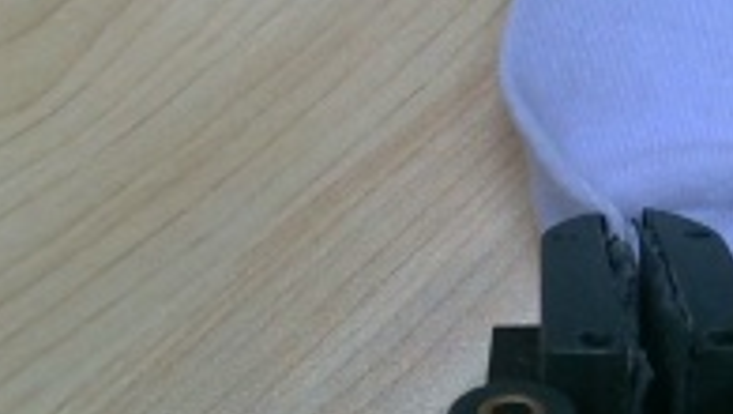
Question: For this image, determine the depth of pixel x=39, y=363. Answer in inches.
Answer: Around 4.9 inches

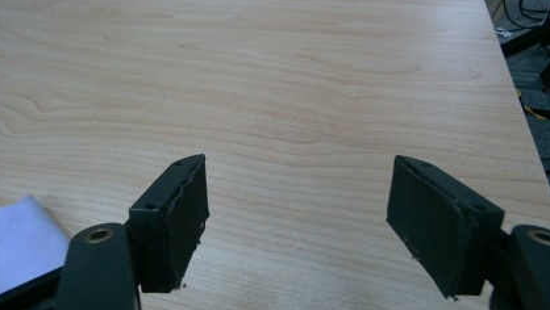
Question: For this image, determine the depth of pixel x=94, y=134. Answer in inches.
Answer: Around 8.1 inches

